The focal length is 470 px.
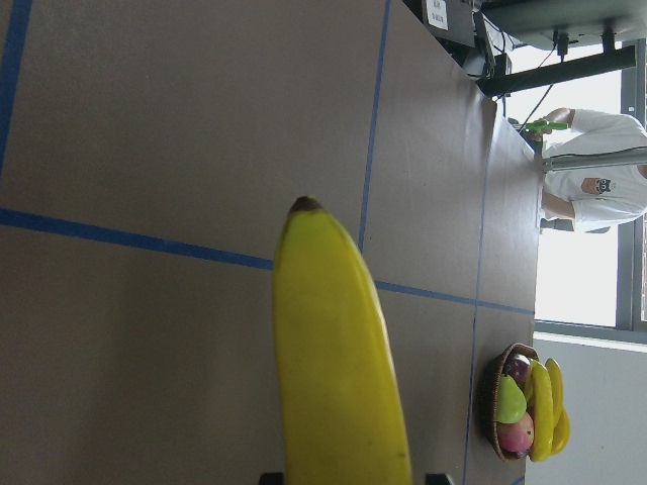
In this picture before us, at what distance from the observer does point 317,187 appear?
522 millimetres

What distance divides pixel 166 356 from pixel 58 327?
0.089 metres

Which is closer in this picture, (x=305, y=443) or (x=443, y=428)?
(x=305, y=443)

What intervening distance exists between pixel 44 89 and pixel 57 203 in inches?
2.93

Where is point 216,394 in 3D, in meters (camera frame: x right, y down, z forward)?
(-0.095, 0.133, 0.416)

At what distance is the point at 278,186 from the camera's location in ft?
1.554

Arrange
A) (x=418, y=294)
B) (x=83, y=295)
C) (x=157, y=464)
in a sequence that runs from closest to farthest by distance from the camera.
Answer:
1. (x=83, y=295)
2. (x=157, y=464)
3. (x=418, y=294)

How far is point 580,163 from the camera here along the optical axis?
1165mm

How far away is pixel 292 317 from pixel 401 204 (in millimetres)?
545

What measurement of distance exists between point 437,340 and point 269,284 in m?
0.399

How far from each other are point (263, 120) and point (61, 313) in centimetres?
24.9

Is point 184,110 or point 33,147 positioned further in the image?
point 184,110

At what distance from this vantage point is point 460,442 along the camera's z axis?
84.2cm

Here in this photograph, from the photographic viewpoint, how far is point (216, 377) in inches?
16.38

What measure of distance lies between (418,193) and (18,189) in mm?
529

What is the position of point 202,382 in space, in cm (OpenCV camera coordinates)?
(-10.4, 11.9, 40.4)

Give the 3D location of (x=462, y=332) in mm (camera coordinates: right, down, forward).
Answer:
(249, 159, 841)

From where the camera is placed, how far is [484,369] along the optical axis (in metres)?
0.930

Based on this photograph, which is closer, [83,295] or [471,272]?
[83,295]

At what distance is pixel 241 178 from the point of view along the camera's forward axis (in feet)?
1.426

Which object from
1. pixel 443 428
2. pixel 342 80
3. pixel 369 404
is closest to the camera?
pixel 369 404

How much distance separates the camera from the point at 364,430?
0.126m

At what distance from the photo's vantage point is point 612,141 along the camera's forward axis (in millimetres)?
2074
